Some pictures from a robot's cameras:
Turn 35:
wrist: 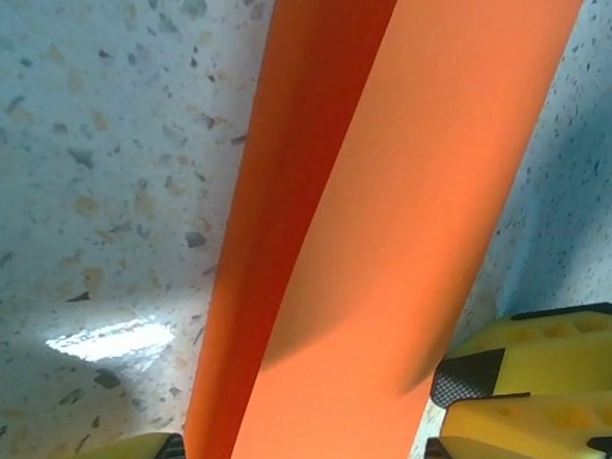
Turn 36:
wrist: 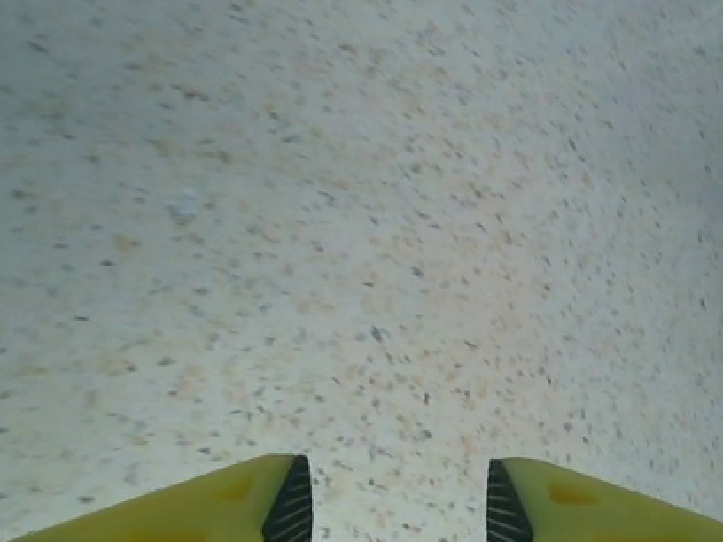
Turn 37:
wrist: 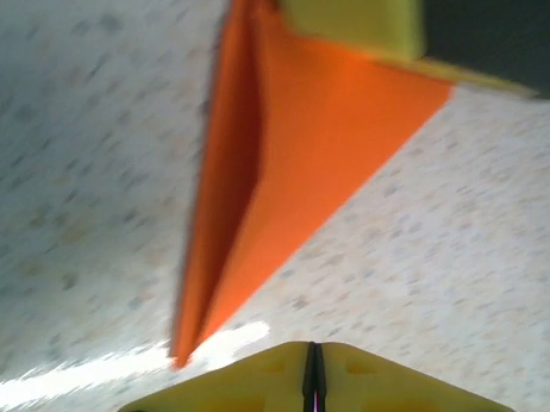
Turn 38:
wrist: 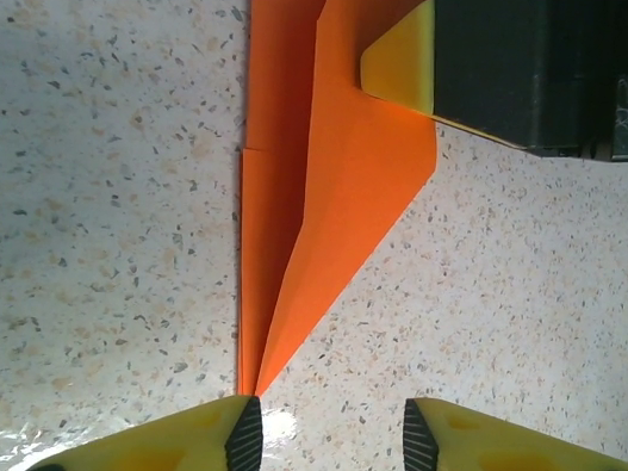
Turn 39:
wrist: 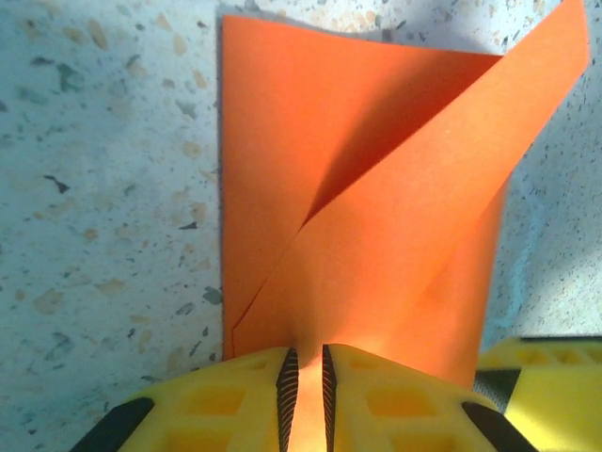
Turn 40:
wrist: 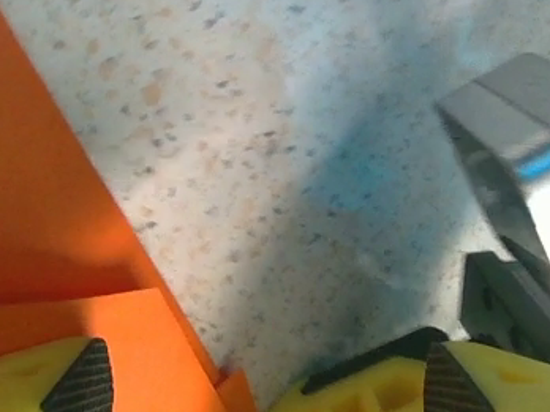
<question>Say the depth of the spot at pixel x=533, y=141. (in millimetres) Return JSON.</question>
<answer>{"answer_mm": 102}</answer>
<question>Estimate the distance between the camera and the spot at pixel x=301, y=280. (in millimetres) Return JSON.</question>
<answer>{"answer_mm": 154}</answer>
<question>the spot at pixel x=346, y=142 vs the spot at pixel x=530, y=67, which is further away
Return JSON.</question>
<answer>{"answer": "spot at pixel x=346, y=142"}</answer>
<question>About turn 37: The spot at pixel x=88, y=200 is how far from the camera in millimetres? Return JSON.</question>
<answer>{"answer_mm": 112}</answer>
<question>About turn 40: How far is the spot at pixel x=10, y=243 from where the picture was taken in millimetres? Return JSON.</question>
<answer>{"answer_mm": 91}</answer>
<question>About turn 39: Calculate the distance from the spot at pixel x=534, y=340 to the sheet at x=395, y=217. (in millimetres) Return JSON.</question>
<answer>{"answer_mm": 92}</answer>
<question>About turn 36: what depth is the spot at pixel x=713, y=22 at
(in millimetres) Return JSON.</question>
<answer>{"answer_mm": 350}</answer>
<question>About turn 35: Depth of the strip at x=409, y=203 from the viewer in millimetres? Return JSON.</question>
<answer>{"answer_mm": 117}</answer>
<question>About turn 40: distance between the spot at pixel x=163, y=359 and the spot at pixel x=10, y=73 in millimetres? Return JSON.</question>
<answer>{"answer_mm": 63}</answer>
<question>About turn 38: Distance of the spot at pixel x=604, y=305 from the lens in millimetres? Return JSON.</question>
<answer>{"answer_mm": 296}</answer>
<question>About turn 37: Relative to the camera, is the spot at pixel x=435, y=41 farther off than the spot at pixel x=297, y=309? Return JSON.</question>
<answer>{"answer": false}</answer>
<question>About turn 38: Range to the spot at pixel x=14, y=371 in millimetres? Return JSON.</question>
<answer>{"answer_mm": 127}</answer>
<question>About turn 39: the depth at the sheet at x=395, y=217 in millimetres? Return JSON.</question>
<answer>{"answer_mm": 92}</answer>
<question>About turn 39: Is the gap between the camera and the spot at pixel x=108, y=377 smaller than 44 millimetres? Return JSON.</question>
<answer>{"answer": false}</answer>
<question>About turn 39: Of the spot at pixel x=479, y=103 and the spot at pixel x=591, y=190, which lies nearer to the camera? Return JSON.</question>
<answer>{"answer": "spot at pixel x=479, y=103"}</answer>
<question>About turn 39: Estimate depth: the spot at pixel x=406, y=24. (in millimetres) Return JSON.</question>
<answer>{"answer_mm": 82}</answer>
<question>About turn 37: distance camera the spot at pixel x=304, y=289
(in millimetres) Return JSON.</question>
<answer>{"answer_mm": 150}</answer>
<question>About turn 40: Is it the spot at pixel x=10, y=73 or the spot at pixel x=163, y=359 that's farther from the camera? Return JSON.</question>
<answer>{"answer": "spot at pixel x=163, y=359"}</answer>
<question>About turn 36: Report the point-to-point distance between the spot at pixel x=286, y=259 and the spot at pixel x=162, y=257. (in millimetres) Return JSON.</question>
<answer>{"answer_mm": 37}</answer>
